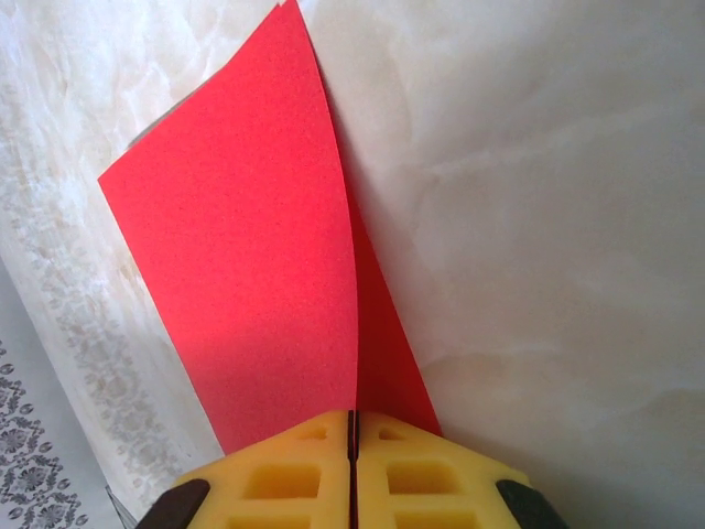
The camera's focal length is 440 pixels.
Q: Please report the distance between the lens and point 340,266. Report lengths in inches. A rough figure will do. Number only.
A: 3
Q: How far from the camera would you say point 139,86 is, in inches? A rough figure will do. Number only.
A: 5
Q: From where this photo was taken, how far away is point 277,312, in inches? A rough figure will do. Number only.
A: 4
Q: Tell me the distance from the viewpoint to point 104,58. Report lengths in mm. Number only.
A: 129
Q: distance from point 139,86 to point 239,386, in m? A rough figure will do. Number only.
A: 0.09
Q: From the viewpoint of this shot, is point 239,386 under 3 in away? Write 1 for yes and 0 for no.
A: 0
